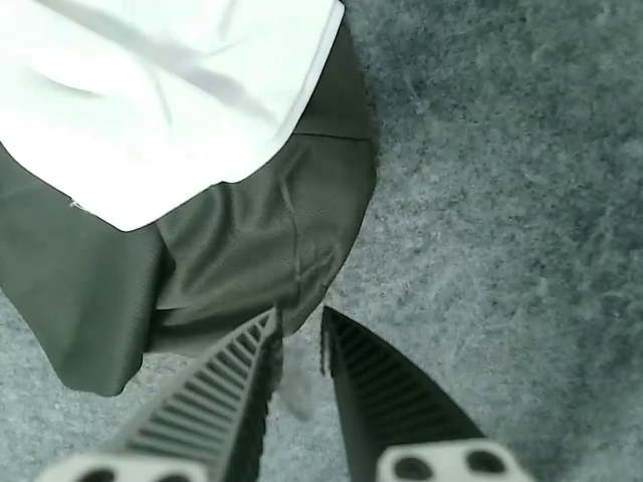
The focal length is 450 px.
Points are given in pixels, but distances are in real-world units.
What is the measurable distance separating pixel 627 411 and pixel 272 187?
221mm

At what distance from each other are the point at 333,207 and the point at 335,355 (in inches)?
3.07

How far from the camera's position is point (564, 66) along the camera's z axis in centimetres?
18.1

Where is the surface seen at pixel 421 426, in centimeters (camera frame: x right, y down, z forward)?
(1.8, 3.3, 8.2)

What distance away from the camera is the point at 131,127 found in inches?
5.78

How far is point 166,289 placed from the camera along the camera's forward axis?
0.178 m

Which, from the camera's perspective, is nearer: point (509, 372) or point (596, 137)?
point (596, 137)

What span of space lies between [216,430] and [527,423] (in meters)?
0.207

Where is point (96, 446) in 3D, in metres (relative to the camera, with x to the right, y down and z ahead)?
(-0.122, 0.111, 0.248)

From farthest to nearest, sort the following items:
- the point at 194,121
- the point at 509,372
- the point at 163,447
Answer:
1. the point at 509,372
2. the point at 194,121
3. the point at 163,447

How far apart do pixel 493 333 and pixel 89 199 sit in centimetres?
18.5

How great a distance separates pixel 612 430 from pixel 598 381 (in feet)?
0.113

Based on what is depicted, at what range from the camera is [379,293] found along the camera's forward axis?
215 millimetres

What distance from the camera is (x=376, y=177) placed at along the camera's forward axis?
0.184m

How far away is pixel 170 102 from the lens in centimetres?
14.5

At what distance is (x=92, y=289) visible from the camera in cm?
18.8

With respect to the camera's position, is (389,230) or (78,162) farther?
(389,230)

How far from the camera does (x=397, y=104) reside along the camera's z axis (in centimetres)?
18.5

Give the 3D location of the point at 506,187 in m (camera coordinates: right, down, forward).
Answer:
(0.081, -0.024, 0.198)

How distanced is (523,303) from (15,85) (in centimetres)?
22.2

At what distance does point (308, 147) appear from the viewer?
0.547 feet

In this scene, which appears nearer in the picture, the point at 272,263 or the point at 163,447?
the point at 163,447

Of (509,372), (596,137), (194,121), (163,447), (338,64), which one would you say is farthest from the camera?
(509,372)
